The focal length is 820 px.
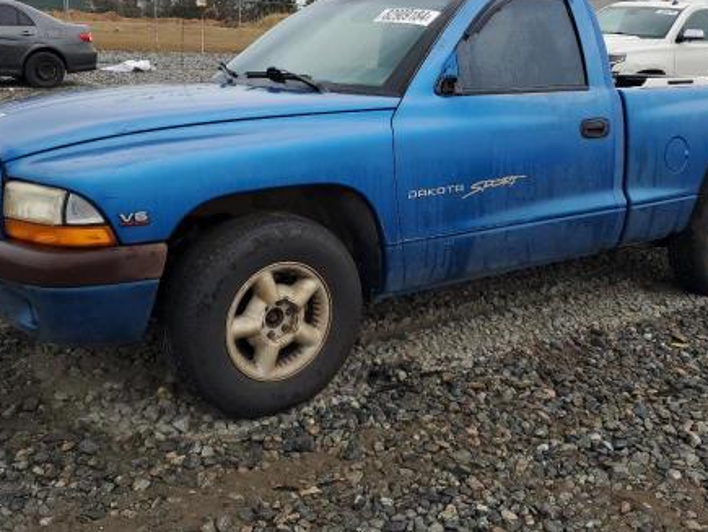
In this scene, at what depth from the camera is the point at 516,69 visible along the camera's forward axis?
3.83 metres

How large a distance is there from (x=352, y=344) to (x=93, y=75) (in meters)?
14.6

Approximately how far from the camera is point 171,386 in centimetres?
349

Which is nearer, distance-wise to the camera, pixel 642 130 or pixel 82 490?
pixel 82 490

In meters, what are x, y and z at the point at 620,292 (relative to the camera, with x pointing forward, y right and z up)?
(4.95, 1.62, -0.16)

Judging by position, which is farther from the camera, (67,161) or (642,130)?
(642,130)

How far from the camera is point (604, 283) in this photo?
5.07 meters

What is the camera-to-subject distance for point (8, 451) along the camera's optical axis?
305cm

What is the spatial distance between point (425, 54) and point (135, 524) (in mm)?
2183

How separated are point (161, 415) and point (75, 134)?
1132mm

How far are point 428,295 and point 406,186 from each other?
4.61 ft

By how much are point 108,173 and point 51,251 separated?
325 mm

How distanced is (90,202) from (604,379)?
94.4 inches

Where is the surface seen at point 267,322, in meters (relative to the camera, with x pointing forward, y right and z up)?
(3.25, -0.34, -0.22)

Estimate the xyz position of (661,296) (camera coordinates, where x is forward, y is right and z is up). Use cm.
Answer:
(489, 185, -19)

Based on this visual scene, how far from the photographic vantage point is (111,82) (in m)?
15.1

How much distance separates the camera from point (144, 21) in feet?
110

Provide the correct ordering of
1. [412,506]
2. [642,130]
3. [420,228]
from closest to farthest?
[412,506]
[420,228]
[642,130]

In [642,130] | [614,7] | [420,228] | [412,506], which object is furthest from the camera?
[614,7]

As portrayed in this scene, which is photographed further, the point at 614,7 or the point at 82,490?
the point at 614,7

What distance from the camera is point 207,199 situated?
2.94m

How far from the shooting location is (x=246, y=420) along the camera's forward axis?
3281 mm

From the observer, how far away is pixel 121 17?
35.4 metres
